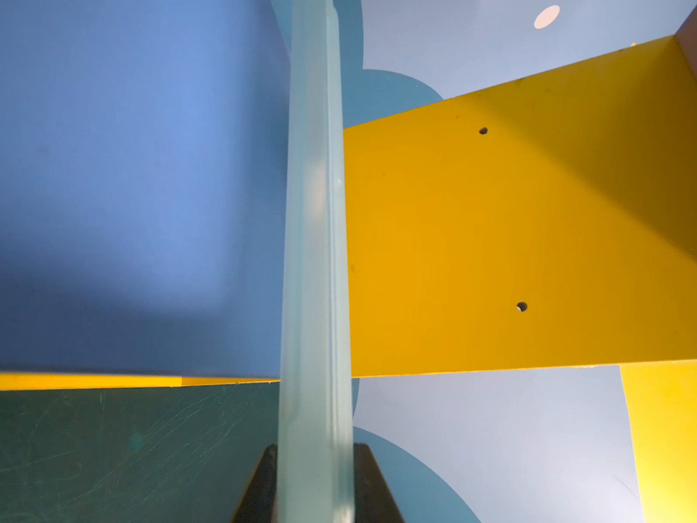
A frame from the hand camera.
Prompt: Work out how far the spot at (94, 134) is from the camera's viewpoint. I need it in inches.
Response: 2.3

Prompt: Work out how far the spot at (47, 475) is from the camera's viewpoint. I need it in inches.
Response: 5.5

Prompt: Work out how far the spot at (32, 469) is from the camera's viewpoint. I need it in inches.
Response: 5.3

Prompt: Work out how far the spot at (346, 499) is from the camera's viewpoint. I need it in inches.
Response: 2.8

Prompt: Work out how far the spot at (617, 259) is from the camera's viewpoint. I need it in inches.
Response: 7.6

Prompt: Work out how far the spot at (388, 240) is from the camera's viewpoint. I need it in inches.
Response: 9.0

